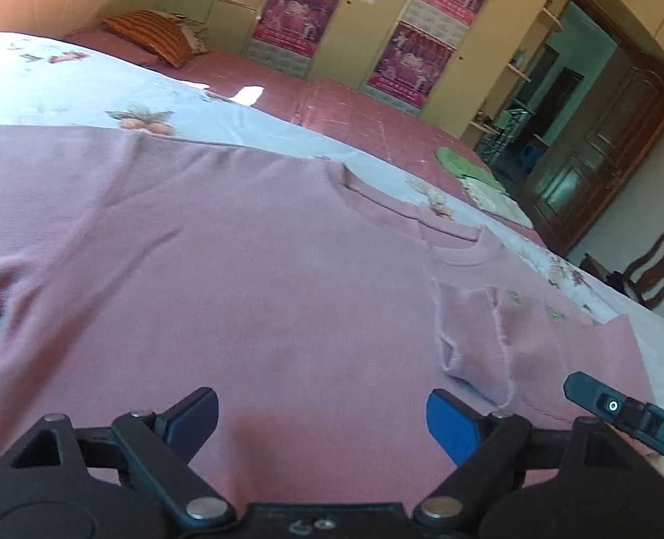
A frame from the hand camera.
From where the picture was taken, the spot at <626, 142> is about 245.8cm away.
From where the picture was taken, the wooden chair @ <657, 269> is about 199.2cm away.
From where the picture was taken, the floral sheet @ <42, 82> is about 29.0cm away.
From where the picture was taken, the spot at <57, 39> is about 100.5cm away.
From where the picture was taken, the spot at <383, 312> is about 25.9cm away.
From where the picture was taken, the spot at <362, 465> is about 17.2cm away.
